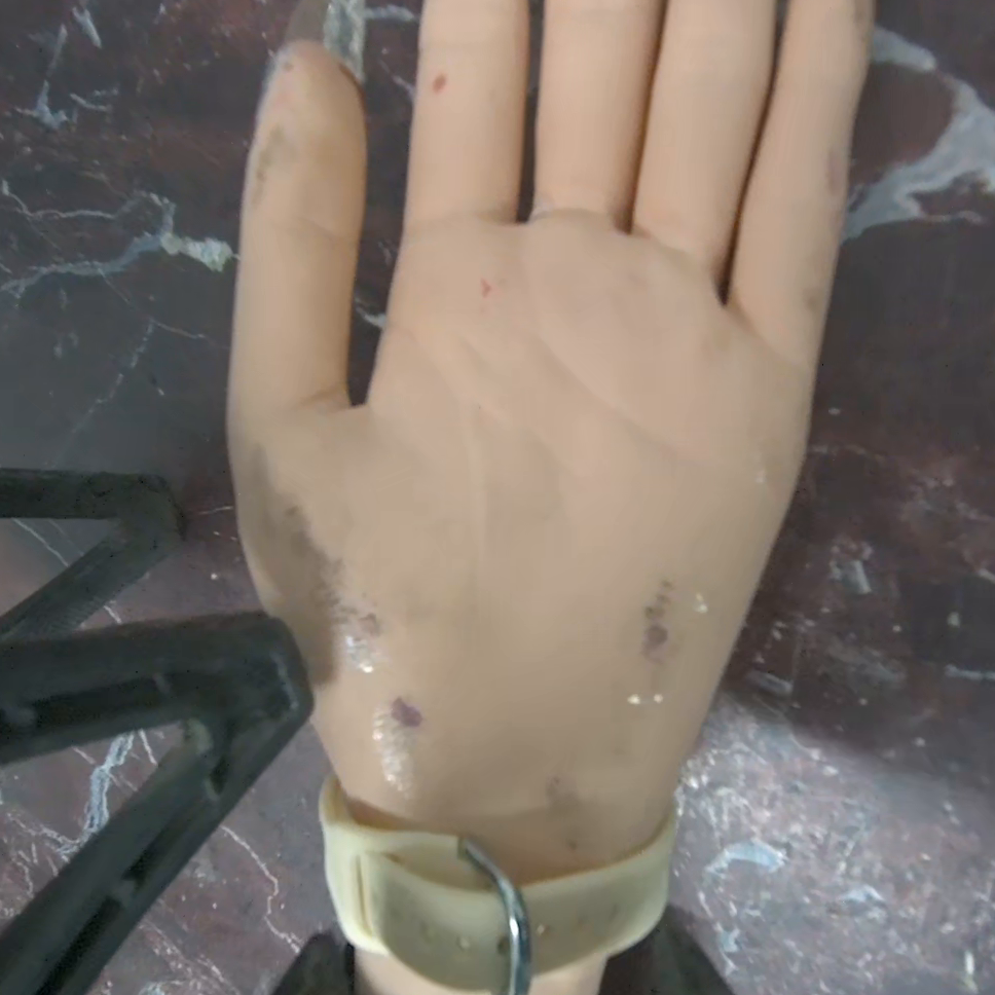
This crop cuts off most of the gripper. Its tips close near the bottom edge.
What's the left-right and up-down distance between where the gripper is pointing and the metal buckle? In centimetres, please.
Right: 0.2 cm, up: 0.3 cm

